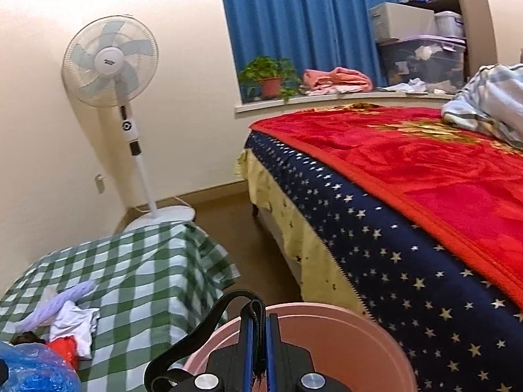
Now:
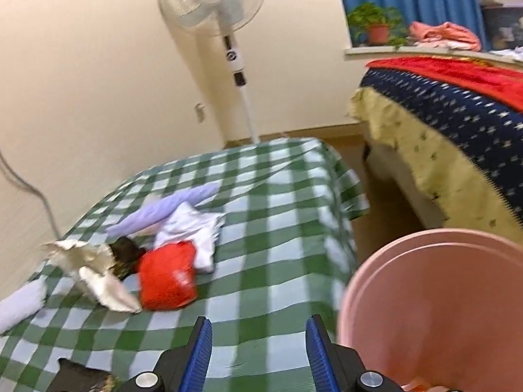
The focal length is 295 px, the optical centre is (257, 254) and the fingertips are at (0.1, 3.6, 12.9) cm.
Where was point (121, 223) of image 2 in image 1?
[23, 322]
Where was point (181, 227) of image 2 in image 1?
[66, 323]
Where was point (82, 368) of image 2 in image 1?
out of view
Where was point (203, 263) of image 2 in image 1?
[84, 352]
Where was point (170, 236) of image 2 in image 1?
[59, 330]
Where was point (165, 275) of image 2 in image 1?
[55, 365]
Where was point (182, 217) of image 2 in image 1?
[66, 314]
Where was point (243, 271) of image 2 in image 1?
[110, 358]
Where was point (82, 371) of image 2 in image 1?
out of view
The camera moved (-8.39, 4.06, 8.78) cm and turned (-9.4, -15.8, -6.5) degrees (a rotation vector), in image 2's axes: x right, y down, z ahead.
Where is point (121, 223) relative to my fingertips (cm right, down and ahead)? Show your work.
In image 1: (23, 322)
Lens distortion: too large to triangulate
Depth ≈ 31.3 cm
Right of the camera ≈ -15.7 cm
Down from the camera ≈ -3.6 cm
Offset = (right, down, depth) − fingertips = (-15.7, -3.6, 31.3) − (0.1, 3.6, 12.9) = (-15.8, -7.2, 18.4) cm
Between the fingers? no
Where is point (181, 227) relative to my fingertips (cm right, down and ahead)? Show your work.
In image 1: (66, 323)
Lens distortion: too large to triangulate
Depth ≈ 33.5 cm
Right of the camera ≈ -8.9 cm
Down from the camera ≈ -3.1 cm
Offset = (right, down, depth) − fingertips = (-8.9, -3.1, 33.5) − (0.1, 3.6, 12.9) = (-9.0, -6.7, 20.6) cm
Between the fingers? no
